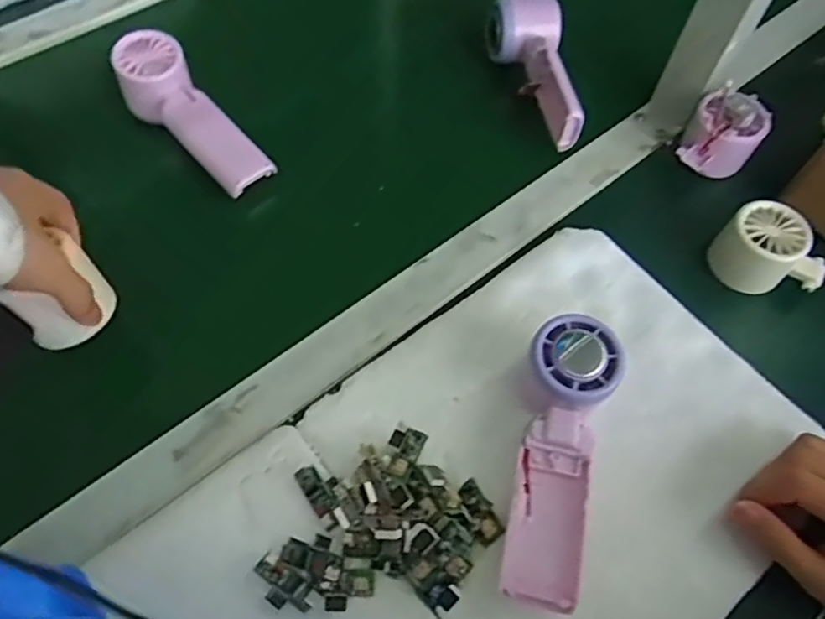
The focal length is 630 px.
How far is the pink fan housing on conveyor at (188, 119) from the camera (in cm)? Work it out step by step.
Opposite edges: (122, 36), (243, 191)
True size ~ 16.3 cm
Size in pixels = sqrt((243 - 122)**2 + (191 - 36)**2) = 197 px
Distance = focal length * true size / size in pixels = 630 * 16.3 / 197 = 52.1 cm
